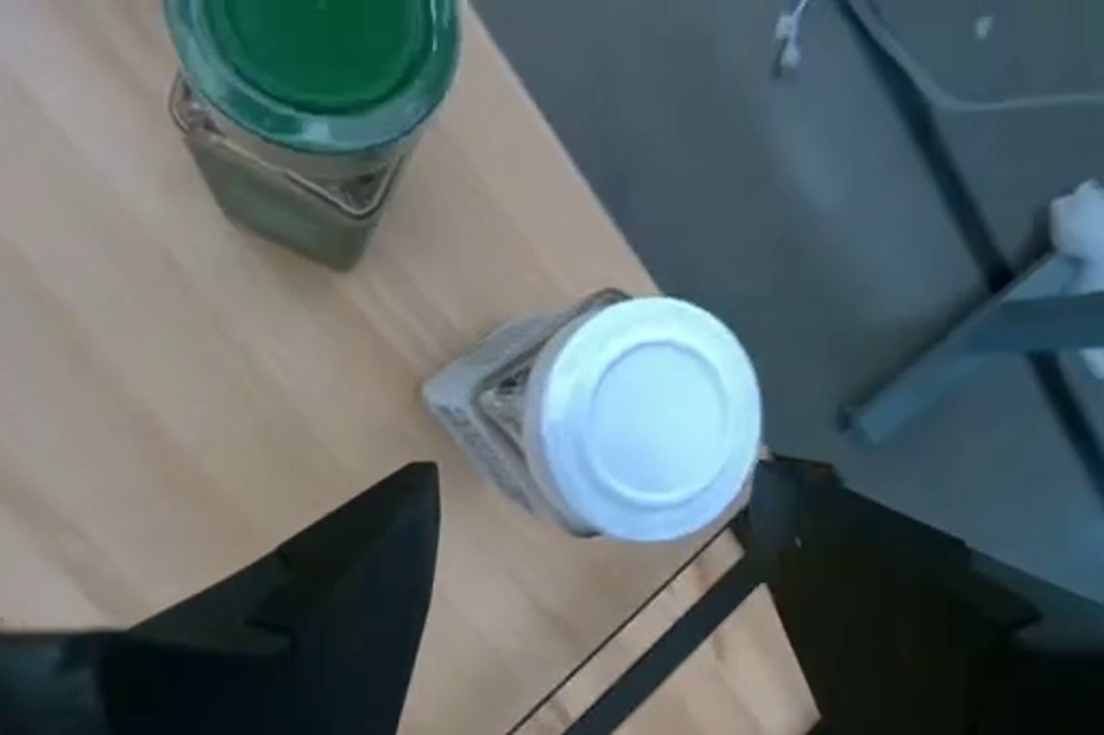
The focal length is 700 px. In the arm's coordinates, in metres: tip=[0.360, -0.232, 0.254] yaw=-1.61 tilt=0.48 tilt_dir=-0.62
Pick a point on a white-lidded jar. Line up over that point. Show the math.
White-lidded jar: at (654, 414)
Spot straight below the gripper: (571, 488)
Error right in the image ≈ 0.016 m
Error up in the image ≈ 0.013 m
Image right, in the arm's axes = (cos(yaw), sin(yaw)) = (cos(-1.61), sin(-1.61)) = (-0.039, -0.999)
Image up, in the arm's axes = (-sin(yaw), cos(yaw)) = (0.999, -0.039)
Move = error right × image right + error up × image up = 0.016 × (-0.039, -0.999) + 0.013 × (0.999, -0.039) = (0.012, -0.016) m
Target = tip + move = (0.360, -0.232) + (0.012, -0.016) = (0.372, -0.248) m
Distance to move = √(0.012² + (-0.016)²) = 0.02000 m
Lined up before moving (within 0.02 m)? 0.02000 ≥ 0.02, so no
